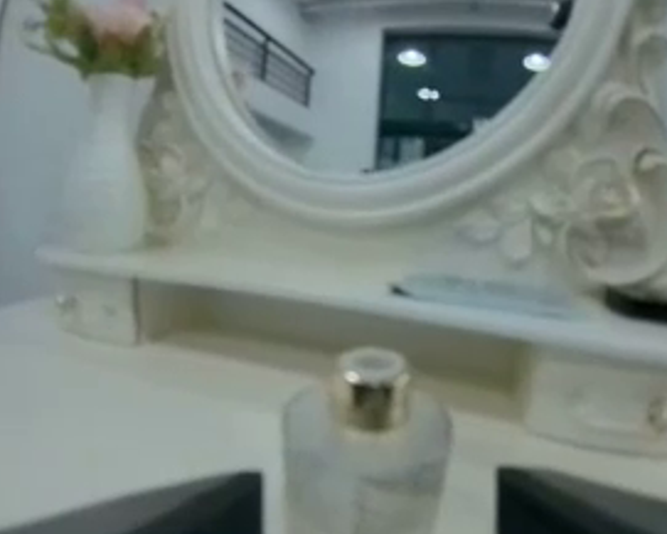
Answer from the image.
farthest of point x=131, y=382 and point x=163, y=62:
point x=163, y=62
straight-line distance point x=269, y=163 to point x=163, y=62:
209 millimeters
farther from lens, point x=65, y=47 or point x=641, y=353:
point x=65, y=47
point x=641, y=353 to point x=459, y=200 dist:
201 millimeters
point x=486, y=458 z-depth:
213 millimeters
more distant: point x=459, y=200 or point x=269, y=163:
point x=269, y=163
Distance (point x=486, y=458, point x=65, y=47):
589 millimeters
